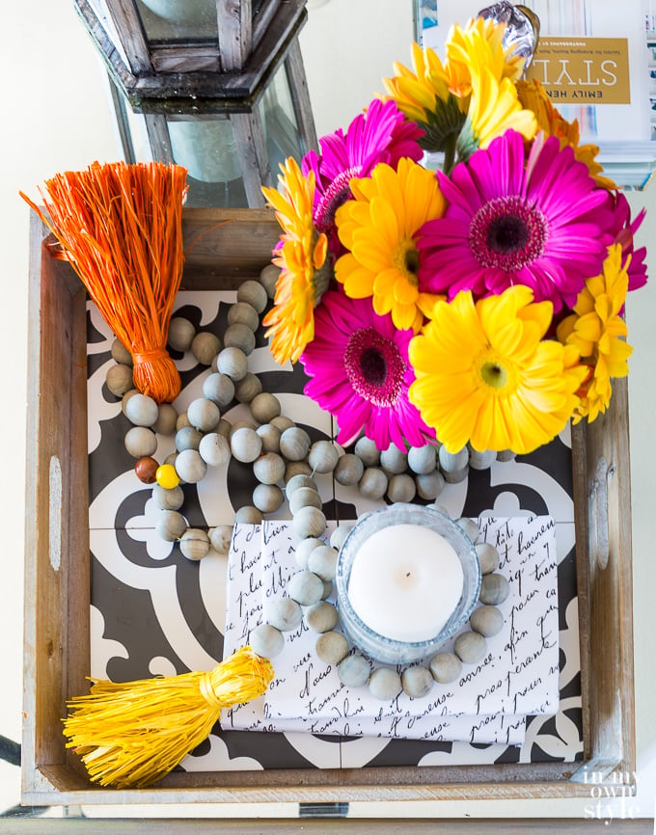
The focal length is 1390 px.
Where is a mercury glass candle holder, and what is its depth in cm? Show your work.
Position in the image: (453, 618)
Edges: (382, 660), (428, 508)
Span in the image = √((428 - 382)² + (660 - 508)²) = 159 px
Physical span ≈ 11.3 cm
Depth = focal length · physical span / span in the image = 1390 · 11.3 / 159 = 98.8 cm
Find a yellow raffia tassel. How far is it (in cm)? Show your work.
Position in the image: (156, 719)
Edges: (77, 752), (272, 667)
Span in the image = √((272 - 77)² + (752 - 667)²) = 213 px
Physical span ≈ 15.5 cm
Depth = focal length · physical span / span in the image = 1390 · 15.5 / 213 = 101.2 cm
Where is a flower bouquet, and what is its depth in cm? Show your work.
Position in the image: (456, 260)
Edges: (456, 29), (456, 449)
Span in the image = 449 - 29 = 420 px
Physical span ≈ 26.5 cm
Depth = focal length · physical span / span in the image = 1390 · 26.5 / 420 = 87.7 cm
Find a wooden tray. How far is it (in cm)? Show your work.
Position in the image: (70, 585)
Edges: (27, 470), (630, 715)
Span in the image = √((630 - 27)² + (715 - 470)²) = 651 px
Physical span ≈ 49.0 cm
Depth = focal length · physical span / span in the image = 1390 · 49.0 / 651 = 104.6 cm
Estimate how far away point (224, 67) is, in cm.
105.7
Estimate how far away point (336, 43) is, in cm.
138.5
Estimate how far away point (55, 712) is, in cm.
102.4
